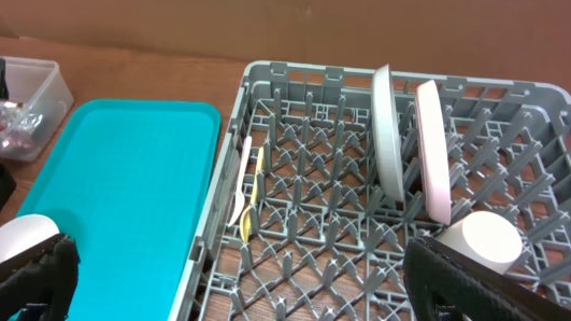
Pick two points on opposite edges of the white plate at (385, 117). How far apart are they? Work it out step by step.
Actual span ≈ 15.5 cm
Opposite edges: (378, 70), (393, 197)
Span in the image = √((393 - 378)² + (197 - 70)²) = 128 px
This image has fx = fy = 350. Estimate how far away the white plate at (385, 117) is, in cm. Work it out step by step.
Depth = focal length · actual span / span in the image = 350 · 15.5 / 128 = 42.4 cm
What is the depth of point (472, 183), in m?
0.53
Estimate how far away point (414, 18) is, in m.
0.59
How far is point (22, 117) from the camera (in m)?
0.59
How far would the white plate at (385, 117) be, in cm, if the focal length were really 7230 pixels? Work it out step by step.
Depth = focal length · actual span / span in the image = 7230 · 15.5 / 128 = 875.5 cm
